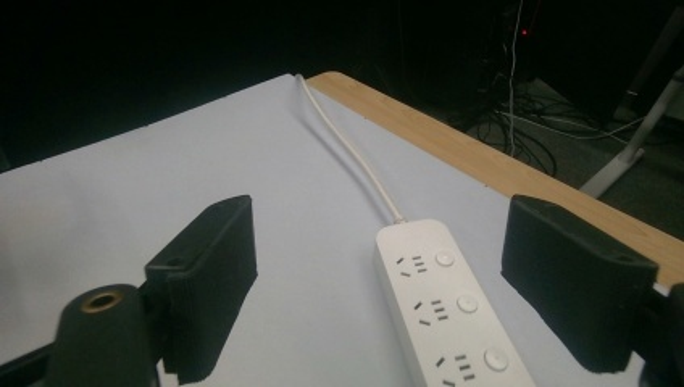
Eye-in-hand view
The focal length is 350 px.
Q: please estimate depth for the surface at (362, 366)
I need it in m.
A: Roughly 0.259 m.
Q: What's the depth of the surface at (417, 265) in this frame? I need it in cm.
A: It's 28.6 cm away.
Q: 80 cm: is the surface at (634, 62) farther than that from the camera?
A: yes
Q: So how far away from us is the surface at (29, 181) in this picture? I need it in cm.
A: Its depth is about 40.5 cm.
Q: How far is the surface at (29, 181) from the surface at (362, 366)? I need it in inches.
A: About 16.9 in, straight-line.
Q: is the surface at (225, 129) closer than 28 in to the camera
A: yes
